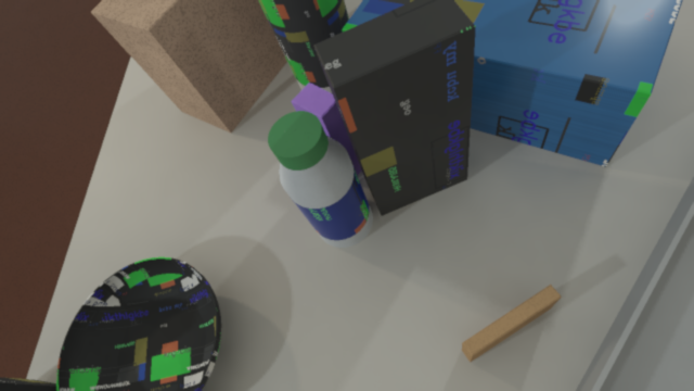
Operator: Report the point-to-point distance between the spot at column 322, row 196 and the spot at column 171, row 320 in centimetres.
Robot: 16.4
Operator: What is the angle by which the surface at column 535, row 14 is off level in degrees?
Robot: 0
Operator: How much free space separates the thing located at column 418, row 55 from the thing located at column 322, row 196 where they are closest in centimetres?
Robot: 0.5
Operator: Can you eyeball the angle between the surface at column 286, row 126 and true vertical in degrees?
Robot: 90
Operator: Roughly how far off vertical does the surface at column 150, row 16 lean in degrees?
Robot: 90
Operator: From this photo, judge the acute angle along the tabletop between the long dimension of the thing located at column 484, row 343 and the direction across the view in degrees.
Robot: 29
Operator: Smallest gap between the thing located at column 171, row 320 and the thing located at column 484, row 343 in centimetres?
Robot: 15.1
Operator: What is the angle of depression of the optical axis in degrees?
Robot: 59
